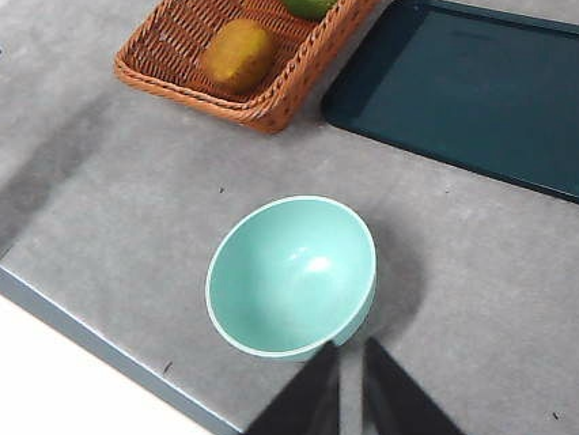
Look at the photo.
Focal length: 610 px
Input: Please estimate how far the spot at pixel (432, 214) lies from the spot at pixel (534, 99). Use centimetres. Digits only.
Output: 12.8
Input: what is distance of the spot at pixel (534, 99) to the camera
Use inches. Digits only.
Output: 18.8
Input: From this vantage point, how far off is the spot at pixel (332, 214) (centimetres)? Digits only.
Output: 42.4
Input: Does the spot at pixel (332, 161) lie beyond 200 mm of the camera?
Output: Yes
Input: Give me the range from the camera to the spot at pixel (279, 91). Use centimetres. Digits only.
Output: 49.5
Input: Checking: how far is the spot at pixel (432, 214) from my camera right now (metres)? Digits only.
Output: 0.460
